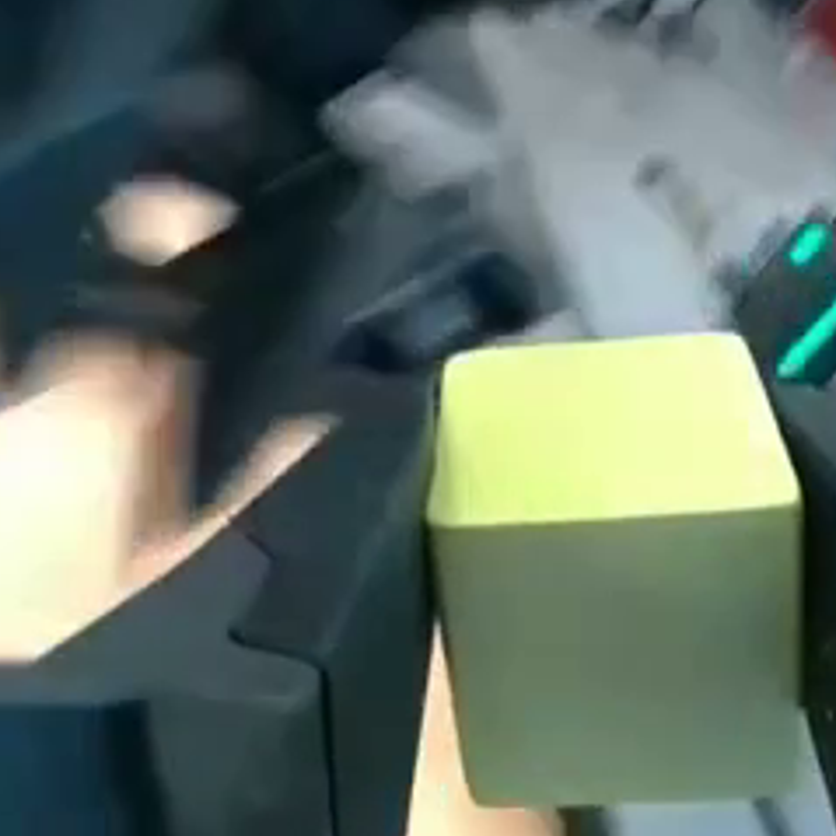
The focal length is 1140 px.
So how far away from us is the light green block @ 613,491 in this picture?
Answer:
8.9cm
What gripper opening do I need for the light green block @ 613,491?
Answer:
2.8cm
